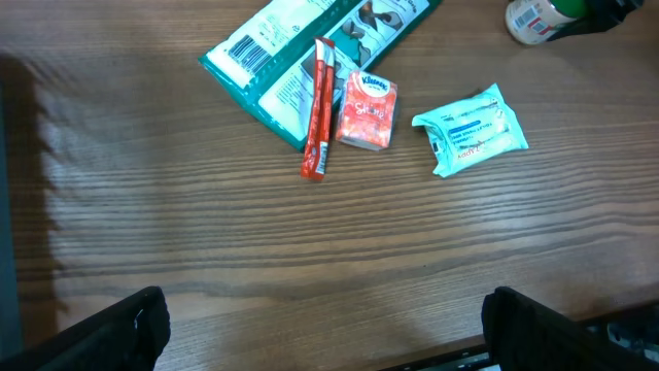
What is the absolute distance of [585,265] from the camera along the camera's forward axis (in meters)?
0.400

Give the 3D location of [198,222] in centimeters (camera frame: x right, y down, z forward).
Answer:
(-13.0, 3.5, 32.8)

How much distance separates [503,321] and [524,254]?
34.9cm

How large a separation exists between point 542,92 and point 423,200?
22.2 cm

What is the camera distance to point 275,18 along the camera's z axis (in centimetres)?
35.7

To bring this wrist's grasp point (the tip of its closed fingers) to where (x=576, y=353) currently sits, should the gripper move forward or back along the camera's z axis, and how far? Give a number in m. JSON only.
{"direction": "back", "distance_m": 0.031}

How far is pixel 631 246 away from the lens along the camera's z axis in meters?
0.415

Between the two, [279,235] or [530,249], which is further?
[530,249]

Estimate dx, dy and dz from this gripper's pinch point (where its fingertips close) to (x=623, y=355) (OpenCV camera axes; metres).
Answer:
(0.053, -0.004, -0.036)

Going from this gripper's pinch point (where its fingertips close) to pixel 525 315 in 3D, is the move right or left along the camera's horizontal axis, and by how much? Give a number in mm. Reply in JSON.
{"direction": "right", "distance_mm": 48}

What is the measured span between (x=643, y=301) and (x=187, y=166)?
1.824ft

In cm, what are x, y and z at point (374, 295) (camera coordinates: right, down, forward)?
(4.6, 11.4, 34.9)

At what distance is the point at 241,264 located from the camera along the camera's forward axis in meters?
0.330

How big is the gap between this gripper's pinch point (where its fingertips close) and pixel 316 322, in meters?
0.260

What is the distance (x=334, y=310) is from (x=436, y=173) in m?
0.183

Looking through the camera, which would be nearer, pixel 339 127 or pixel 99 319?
pixel 99 319

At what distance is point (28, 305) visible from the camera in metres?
0.293

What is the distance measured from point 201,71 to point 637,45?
23.02 inches

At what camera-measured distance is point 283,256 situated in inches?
13.31

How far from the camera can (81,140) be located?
12.60 inches

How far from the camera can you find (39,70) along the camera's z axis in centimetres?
32.3

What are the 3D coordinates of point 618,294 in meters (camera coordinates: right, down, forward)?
(0.351, 0.131, 0.402)

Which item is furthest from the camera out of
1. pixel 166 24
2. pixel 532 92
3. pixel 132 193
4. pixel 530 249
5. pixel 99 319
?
pixel 532 92

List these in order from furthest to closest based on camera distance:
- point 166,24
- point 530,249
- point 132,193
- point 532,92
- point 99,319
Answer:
point 532,92 > point 530,249 > point 166,24 > point 132,193 > point 99,319

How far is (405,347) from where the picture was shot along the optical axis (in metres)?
0.346

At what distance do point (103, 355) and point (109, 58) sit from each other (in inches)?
14.15
